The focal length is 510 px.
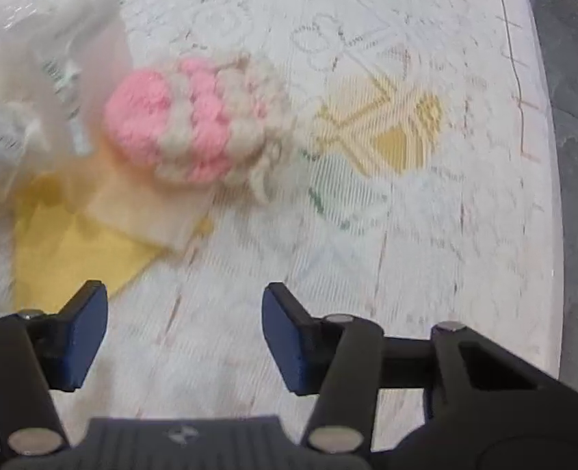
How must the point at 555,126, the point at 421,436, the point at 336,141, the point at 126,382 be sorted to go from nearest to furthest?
the point at 421,436 < the point at 126,382 < the point at 336,141 < the point at 555,126

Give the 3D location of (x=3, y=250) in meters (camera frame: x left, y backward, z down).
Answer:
(0.140, -0.228, 0.011)

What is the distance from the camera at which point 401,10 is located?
1.156 ft

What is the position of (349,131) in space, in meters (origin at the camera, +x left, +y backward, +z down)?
(-0.037, -0.299, -0.060)

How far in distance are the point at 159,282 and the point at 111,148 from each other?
7.1 centimetres

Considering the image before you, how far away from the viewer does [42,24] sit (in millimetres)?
200

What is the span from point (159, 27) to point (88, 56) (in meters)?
0.120

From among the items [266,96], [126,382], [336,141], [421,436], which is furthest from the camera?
[336,141]

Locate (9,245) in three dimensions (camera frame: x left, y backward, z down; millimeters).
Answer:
(137, -229, 8)

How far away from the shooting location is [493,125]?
328mm

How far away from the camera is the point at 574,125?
36.36 inches

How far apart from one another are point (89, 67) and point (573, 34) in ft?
4.067

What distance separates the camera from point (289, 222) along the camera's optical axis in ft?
0.880

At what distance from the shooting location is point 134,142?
22.7 centimetres

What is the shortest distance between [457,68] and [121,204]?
0.249 metres

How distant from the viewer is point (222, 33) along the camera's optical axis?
1.009ft

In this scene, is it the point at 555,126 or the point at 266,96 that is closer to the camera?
the point at 266,96

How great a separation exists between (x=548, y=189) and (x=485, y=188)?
0.056m

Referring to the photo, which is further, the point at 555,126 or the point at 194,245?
the point at 555,126

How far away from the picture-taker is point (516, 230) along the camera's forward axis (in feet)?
0.988

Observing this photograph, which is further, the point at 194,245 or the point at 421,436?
the point at 194,245

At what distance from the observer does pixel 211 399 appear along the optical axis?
22.7 cm

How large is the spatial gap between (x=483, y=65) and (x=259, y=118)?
0.205m
